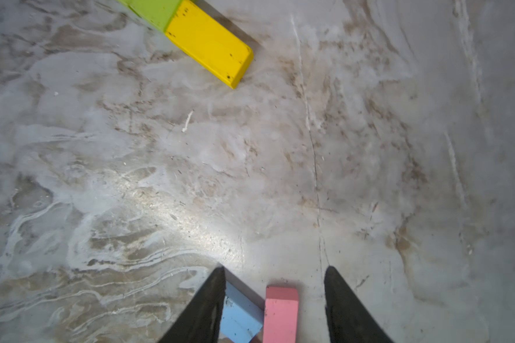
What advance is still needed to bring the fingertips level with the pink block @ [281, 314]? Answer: around 1.4 inches
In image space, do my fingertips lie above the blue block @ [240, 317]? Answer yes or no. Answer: yes
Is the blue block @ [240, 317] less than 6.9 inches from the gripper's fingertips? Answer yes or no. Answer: yes
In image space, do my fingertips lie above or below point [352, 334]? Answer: above
